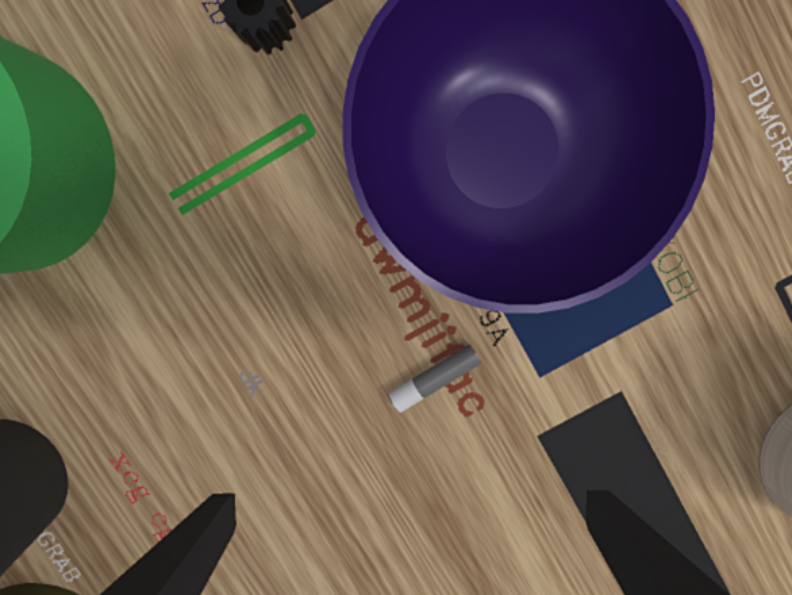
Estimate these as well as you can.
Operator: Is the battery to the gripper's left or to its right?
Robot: right
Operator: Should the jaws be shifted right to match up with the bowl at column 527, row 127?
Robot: yes
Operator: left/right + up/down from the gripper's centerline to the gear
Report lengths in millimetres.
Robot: left: 66 / up: 165
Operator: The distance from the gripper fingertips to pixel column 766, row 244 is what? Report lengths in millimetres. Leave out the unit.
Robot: 201
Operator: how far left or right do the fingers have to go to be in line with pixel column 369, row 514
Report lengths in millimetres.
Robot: left: 20
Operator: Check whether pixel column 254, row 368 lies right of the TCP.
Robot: no
